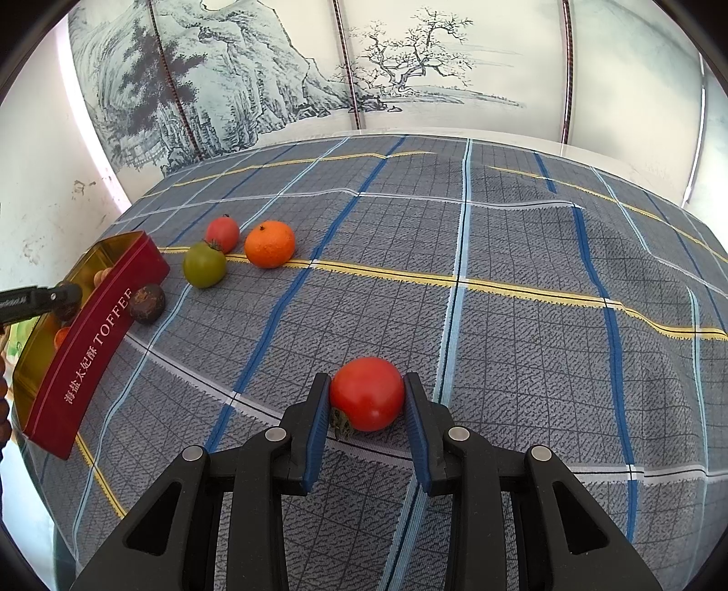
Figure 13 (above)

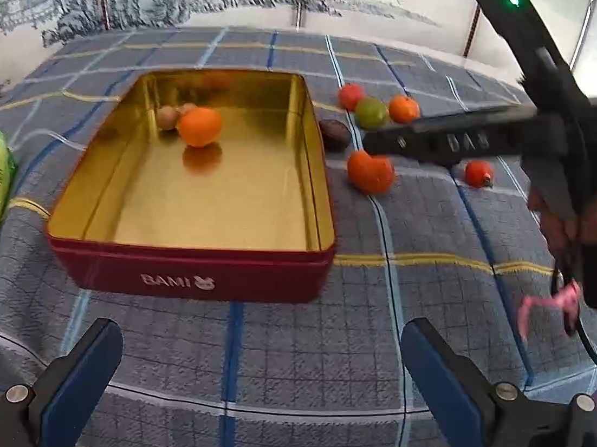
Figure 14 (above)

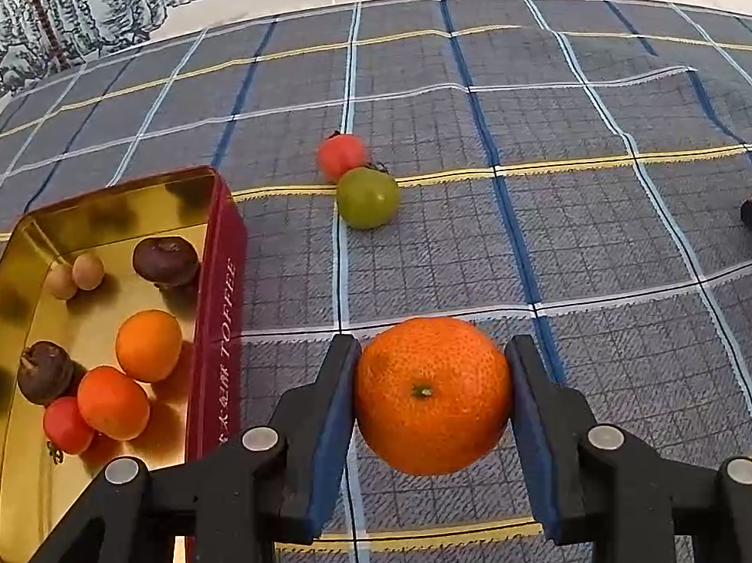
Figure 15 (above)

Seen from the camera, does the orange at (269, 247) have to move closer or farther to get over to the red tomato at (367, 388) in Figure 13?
closer
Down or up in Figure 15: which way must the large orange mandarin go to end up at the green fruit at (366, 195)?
up
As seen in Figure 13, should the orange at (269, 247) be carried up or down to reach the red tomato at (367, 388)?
down
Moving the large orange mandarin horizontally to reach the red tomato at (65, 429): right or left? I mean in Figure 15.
left
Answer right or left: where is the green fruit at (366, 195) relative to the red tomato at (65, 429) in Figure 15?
right
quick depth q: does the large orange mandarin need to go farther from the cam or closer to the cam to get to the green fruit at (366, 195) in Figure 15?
farther
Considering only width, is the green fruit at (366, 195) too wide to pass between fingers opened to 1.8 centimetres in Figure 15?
yes
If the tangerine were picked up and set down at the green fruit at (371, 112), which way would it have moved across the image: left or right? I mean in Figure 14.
right
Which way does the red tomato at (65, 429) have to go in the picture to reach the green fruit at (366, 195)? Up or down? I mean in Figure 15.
up
